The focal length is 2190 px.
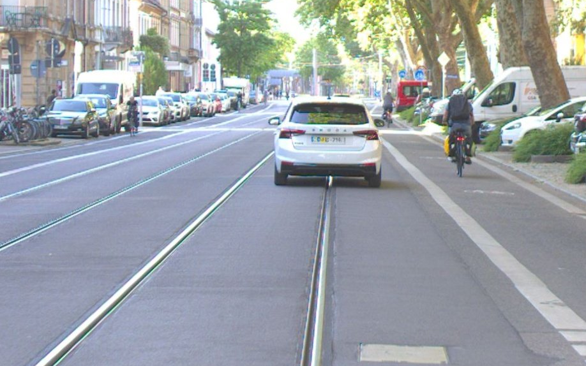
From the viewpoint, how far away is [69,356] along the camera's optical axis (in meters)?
12.5

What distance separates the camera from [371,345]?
512 inches

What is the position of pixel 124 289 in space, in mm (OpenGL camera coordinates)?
(-1263, -795, -16482)

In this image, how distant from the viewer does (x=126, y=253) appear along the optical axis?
19886 millimetres

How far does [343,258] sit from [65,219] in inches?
254

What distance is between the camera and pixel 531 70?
67.8 metres

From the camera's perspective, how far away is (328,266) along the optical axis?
18.7m

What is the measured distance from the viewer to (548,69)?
67727mm

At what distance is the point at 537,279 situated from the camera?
18.0 metres

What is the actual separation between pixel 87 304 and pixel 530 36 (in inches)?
2238

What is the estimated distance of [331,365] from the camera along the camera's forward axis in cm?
1201

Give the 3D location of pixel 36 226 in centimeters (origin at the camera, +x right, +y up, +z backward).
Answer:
(-276, -46, -2367)

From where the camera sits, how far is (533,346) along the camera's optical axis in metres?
13.2

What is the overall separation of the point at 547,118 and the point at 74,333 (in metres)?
43.1

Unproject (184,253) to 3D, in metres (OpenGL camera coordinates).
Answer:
(-0.99, -0.64, -20.12)
